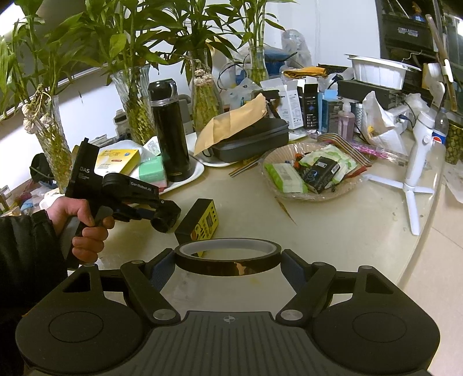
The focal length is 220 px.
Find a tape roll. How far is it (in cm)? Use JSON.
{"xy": [200, 265], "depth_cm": 10.8}
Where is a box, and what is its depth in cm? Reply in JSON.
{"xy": [121, 161], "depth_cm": 43.1}
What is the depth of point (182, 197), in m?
0.462
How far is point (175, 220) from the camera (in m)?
0.382
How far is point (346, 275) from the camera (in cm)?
8.0
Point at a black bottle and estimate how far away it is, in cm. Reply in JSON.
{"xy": [163, 92], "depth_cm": 39.0}
